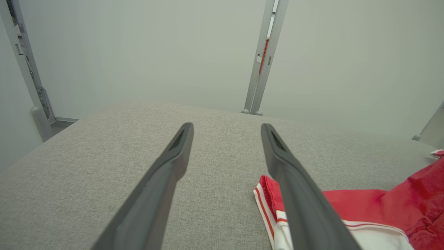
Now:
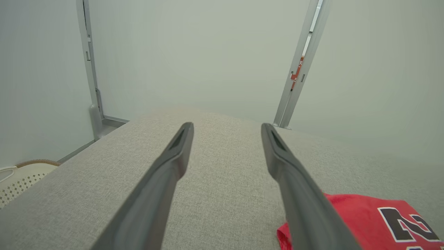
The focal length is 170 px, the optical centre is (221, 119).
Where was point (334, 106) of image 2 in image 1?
[301, 88]
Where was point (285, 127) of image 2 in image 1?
[256, 112]
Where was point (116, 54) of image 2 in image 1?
[59, 45]
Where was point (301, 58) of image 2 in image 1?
[267, 40]
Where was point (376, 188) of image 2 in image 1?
[342, 168]
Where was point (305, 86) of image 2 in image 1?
[271, 69]
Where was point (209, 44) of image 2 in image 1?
[167, 28]
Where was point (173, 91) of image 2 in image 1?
[133, 83]
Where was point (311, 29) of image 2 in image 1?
[274, 9]
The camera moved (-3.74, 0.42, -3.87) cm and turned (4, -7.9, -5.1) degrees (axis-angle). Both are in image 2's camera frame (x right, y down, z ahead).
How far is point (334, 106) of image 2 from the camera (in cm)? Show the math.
In image 1: (301, 88)
Lens distortion: small
Corrected for the turn = (301, 88) rotated by (-4, 7.9, 5.1) degrees = (333, 107)
Disparity in x = 333 - 334 = -1 px, too small to triangulate
Depth ~ 77.7 cm
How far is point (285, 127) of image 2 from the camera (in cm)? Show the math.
In image 1: (256, 112)
Lens distortion: small
Corrected for the turn = (256, 112) rotated by (-4, 7.9, 5.1) degrees = (281, 128)
Disparity in x = 281 - 285 = -4 px, too small to triangulate
Depth ~ 86.5 cm
